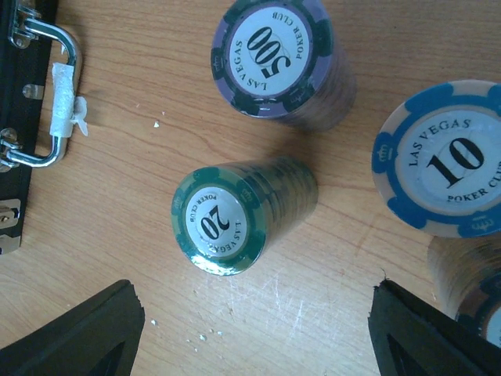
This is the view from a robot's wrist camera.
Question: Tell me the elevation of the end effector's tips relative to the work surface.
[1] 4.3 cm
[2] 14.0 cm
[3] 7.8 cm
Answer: [3] 7.8 cm

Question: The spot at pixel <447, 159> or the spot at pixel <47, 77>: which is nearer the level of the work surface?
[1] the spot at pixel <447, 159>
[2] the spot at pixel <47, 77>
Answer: [2] the spot at pixel <47, 77>

